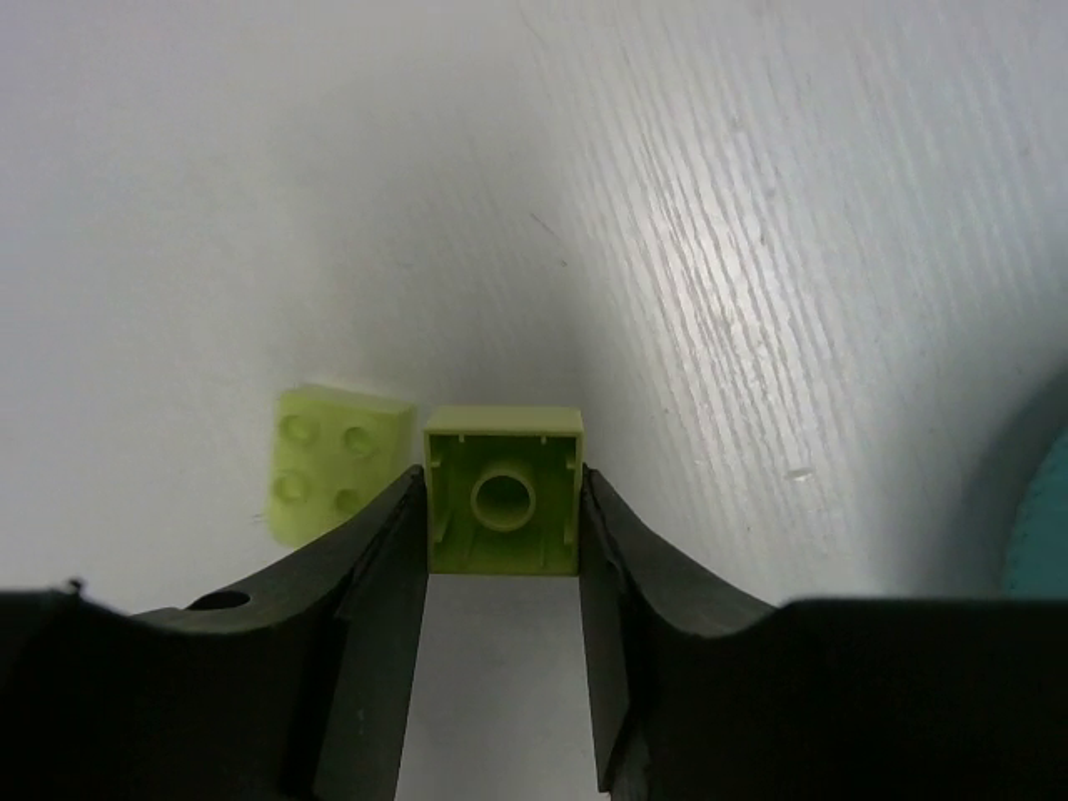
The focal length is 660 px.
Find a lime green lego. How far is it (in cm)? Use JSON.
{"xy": [503, 463], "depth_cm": 12.7}
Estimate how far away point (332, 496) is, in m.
0.168
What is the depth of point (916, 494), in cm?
17.0
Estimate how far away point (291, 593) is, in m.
0.078
